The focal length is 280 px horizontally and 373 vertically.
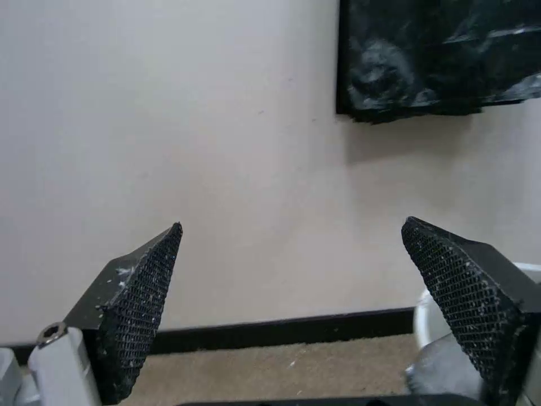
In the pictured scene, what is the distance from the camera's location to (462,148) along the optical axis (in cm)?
54.8

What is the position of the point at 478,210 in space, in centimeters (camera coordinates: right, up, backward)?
(44.3, -0.6, -57.7)

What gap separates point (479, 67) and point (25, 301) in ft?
3.38

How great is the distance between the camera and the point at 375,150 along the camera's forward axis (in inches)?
21.89

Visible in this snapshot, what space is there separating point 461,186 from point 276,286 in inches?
16.74

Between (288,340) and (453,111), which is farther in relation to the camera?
(288,340)

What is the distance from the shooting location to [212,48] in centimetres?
51.8

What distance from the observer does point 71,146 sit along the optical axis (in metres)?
0.57

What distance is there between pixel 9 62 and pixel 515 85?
2.968ft

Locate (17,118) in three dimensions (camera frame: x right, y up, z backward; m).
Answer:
(-0.519, 0.137, -0.555)

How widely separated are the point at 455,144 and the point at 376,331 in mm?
350

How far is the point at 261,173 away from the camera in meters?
0.57

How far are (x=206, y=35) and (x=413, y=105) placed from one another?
0.38 metres

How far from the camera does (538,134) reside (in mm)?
535

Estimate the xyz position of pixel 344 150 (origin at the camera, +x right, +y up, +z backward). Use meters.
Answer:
(0.151, 0.086, -0.557)

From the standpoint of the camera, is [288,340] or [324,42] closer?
[324,42]

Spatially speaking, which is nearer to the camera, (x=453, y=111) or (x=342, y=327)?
(x=453, y=111)

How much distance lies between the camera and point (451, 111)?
1.587 ft

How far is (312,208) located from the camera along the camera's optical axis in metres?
0.59

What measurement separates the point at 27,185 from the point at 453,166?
911mm

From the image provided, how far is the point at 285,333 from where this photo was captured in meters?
0.65
